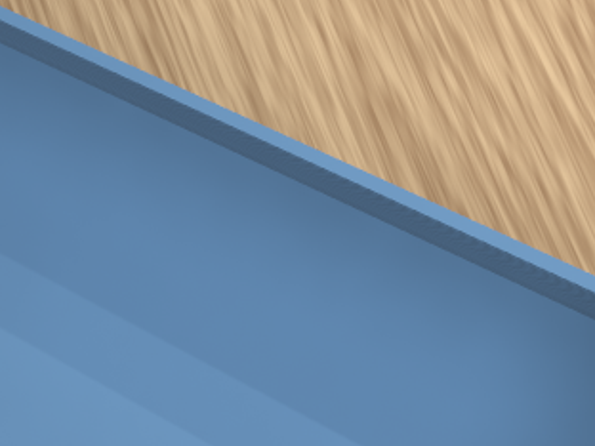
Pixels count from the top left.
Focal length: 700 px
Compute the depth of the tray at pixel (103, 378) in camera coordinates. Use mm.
The camera is 225 mm from the tray at pixel (103, 378).
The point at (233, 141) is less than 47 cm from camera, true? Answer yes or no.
Yes
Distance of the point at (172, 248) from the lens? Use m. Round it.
0.23 m or so.
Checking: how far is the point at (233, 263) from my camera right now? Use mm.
227 mm from the camera.
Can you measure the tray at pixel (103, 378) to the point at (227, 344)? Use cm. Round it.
The distance is about 4 cm.
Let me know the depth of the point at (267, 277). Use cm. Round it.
The point at (267, 277) sits about 23 cm away.
